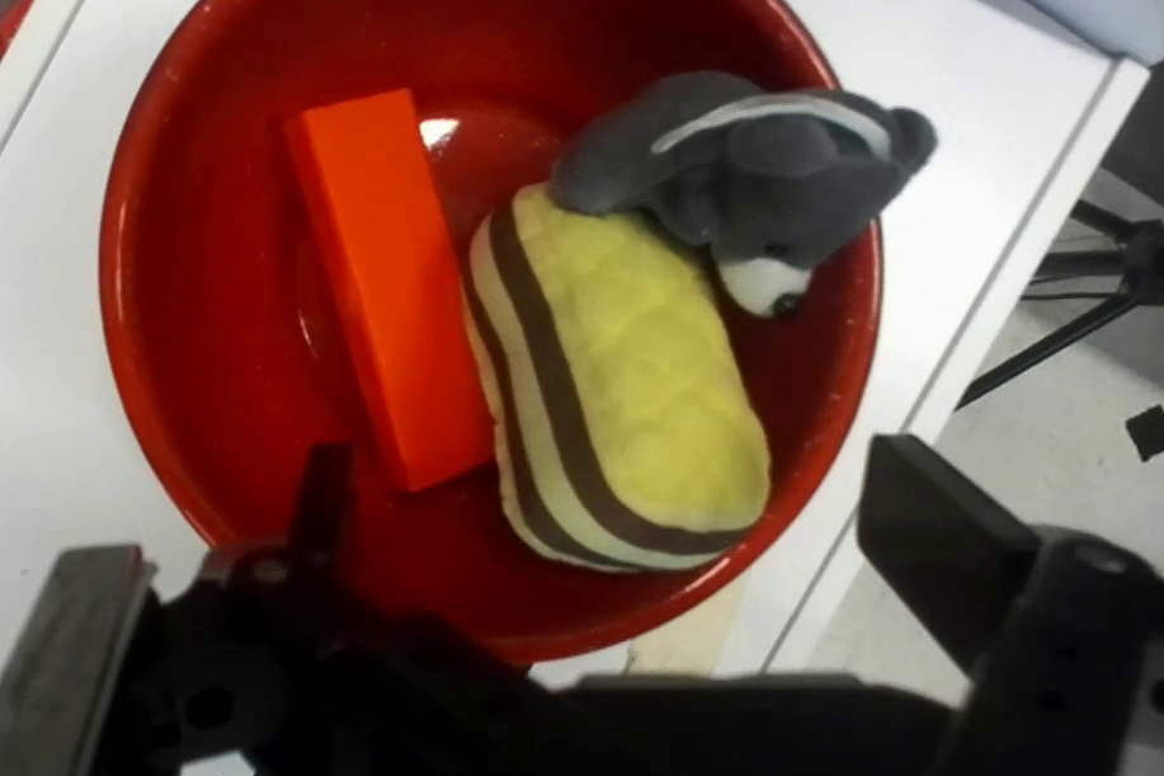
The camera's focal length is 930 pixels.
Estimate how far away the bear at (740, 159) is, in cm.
18.0
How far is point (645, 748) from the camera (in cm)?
7.9
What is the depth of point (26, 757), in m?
0.084
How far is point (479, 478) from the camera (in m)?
0.236
